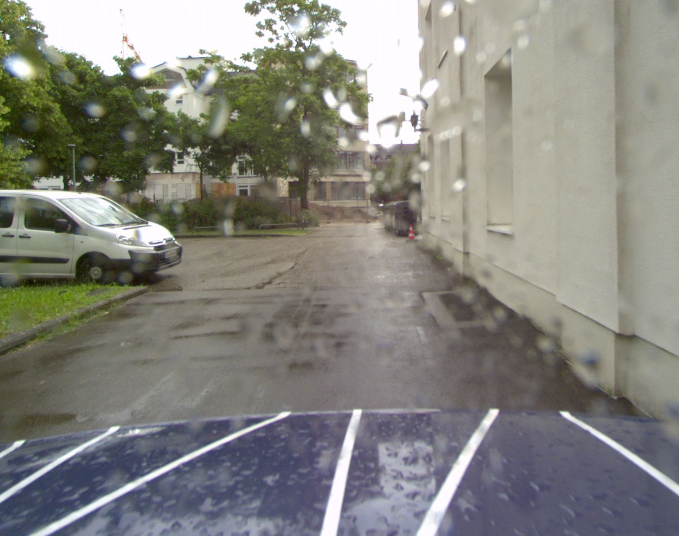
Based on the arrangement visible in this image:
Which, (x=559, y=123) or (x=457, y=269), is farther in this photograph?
(x=457, y=269)

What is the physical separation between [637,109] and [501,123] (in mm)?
3471

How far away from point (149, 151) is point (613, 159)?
24.5 m

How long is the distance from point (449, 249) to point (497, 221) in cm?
285

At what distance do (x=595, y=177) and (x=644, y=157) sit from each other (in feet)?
1.33

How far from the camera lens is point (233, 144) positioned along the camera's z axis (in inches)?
940

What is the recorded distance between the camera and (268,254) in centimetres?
1278

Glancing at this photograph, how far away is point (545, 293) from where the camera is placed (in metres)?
4.10

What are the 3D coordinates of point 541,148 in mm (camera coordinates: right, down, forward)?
(2034, -1185, 3827)

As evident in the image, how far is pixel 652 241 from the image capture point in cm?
239

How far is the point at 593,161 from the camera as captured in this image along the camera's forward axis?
9.17 feet

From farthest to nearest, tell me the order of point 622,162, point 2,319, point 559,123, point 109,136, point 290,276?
point 109,136 → point 290,276 → point 2,319 → point 559,123 → point 622,162

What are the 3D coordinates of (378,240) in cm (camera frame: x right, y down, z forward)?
(158, -112, 1581)

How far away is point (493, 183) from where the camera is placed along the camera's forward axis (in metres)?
5.79

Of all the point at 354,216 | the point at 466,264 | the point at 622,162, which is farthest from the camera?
the point at 354,216

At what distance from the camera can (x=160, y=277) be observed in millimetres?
8128

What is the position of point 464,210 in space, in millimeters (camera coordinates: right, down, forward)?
(2221, -1013, 6976)

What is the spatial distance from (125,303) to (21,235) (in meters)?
2.85

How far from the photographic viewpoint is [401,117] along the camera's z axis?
11.7 m

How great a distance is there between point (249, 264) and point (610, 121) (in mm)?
9345

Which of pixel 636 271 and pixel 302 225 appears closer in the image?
pixel 636 271

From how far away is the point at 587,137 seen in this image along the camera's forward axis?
9.29ft

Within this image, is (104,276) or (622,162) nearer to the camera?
(622,162)
